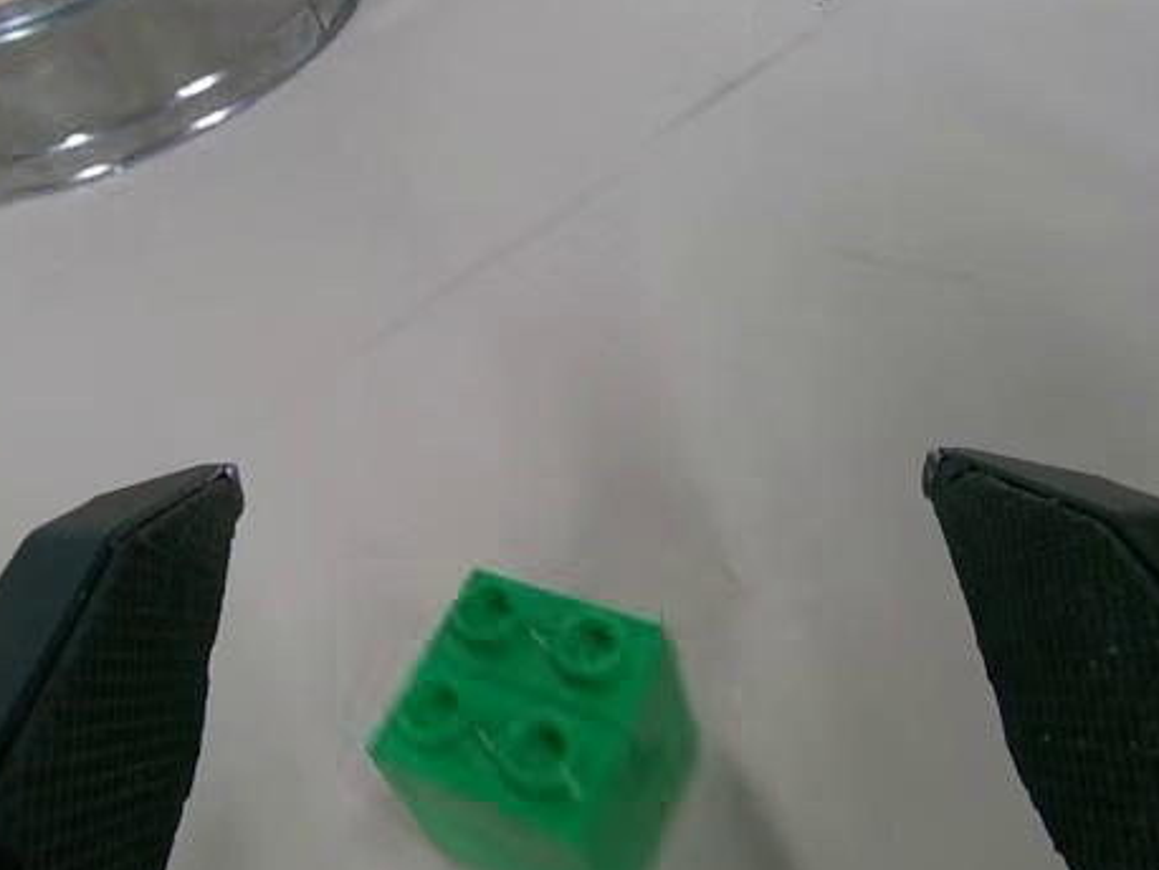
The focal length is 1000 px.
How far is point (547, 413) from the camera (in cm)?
21.1
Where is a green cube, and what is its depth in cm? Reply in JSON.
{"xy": [530, 732], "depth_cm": 12.4}
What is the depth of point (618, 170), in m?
0.274
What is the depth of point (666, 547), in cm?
17.9
